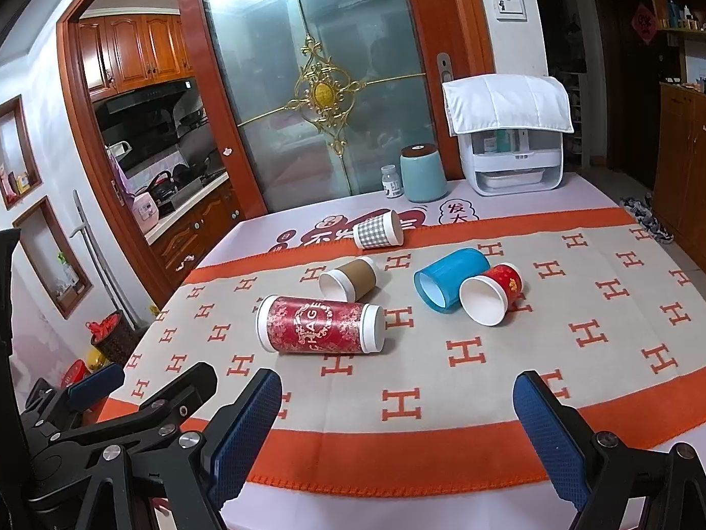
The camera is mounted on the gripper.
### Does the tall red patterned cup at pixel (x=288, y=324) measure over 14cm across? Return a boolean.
False

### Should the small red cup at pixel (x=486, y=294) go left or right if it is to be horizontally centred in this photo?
left

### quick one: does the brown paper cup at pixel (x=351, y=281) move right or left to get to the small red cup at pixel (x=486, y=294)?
right

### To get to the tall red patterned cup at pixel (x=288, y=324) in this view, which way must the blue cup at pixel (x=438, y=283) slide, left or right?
left

